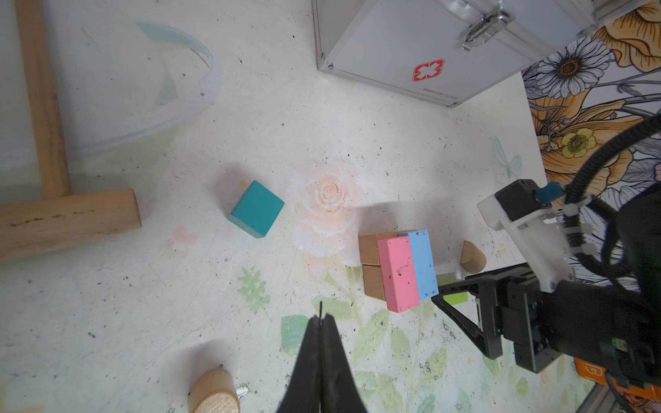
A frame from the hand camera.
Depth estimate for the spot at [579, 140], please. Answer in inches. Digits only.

21.1

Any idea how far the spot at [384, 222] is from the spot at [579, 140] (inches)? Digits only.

23.9

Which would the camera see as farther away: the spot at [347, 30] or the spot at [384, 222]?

spot at [384, 222]

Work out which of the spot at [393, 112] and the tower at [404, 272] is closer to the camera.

tower at [404, 272]

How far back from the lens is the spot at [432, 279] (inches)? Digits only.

9.0

